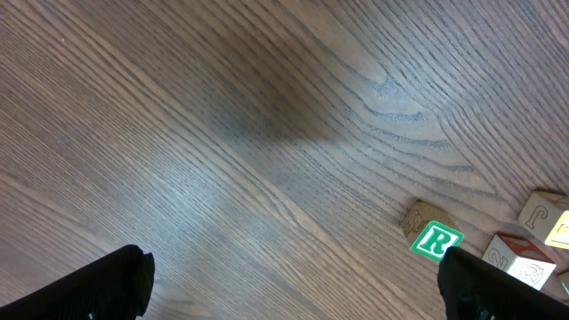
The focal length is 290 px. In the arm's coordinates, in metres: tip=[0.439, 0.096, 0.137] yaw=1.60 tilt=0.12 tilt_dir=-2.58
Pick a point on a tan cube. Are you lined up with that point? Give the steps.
Tan cube: pixel (544, 216)
Spot straight below the gripper: (295, 141)
Error right in the picture ≈ 0.186 m
Error up in the picture ≈ -0.044 m
Picture right, in the arm's axes = (cos(yaw), sin(yaw)) = (cos(1.60), sin(1.60)) = (-0.029, 1.000)
Picture up, in the arm's axes = (-sin(yaw), cos(yaw)) = (-1.000, -0.029)
Move = error right · picture right + error up · picture up = 0.186 · (-0.029, 1.000) + (-0.044) · (-1.000, -0.029) = (0.039, 0.187) m
Target = tip + move = (0.439, 0.096) + (0.039, 0.187) = (0.478, 0.283) m
Distance to move = √(0.039² + 0.187²) = 0.191 m
Lined up (within 0.02 m)? 0.191 ≥ 0.02, so no
